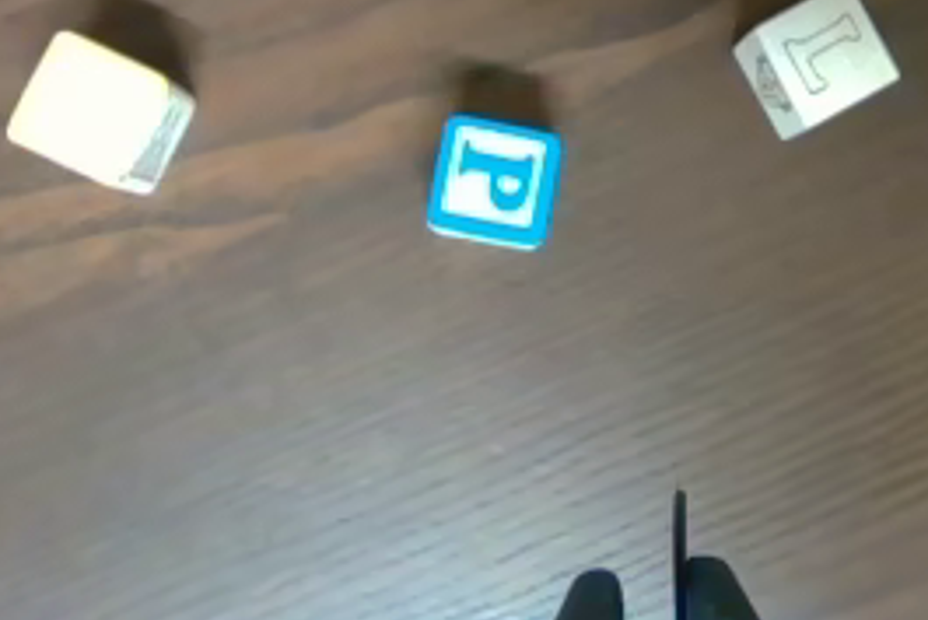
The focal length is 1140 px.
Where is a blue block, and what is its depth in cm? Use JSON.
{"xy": [492, 197], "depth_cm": 29.2}
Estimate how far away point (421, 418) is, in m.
0.318
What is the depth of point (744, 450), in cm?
33.0
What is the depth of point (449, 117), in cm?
29.4
